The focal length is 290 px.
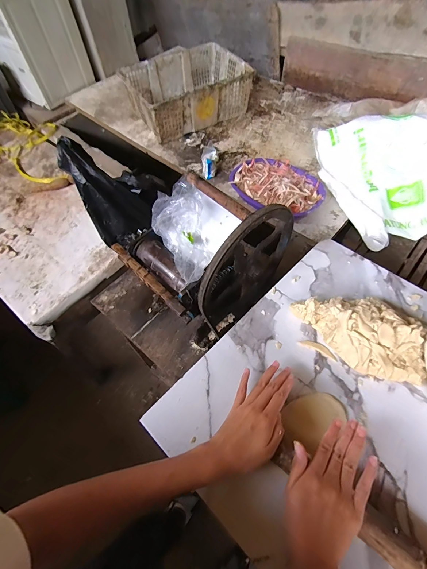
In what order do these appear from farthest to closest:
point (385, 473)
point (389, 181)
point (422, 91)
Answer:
point (422, 91) > point (389, 181) > point (385, 473)

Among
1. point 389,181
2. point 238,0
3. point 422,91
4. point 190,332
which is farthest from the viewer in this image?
point 238,0

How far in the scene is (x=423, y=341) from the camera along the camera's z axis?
1.461 ft

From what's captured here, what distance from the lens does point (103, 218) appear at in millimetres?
865

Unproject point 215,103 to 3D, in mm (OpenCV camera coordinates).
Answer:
(8, -726, 1162)

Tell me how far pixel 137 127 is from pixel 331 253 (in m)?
1.07

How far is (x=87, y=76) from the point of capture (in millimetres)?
1417

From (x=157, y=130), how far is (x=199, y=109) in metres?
0.19

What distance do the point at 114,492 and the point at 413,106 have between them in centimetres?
152.0

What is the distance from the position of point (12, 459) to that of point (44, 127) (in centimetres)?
144.5

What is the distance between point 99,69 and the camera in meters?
1.45

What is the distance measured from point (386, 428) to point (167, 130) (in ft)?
3.86

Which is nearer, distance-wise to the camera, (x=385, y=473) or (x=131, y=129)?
(x=385, y=473)

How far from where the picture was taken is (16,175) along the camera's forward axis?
1.15m

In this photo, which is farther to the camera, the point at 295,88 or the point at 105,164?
the point at 295,88

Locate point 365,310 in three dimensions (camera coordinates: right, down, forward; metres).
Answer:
(0.238, 0.041, 0.454)

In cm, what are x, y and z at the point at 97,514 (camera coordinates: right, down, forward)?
(-12.2, 24.3, 30.6)

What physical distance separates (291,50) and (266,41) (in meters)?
0.13

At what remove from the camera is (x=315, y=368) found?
1.509 ft

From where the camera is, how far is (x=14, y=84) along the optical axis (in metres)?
1.50

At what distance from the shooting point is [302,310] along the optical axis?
1.643ft

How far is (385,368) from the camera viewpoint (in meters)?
0.43
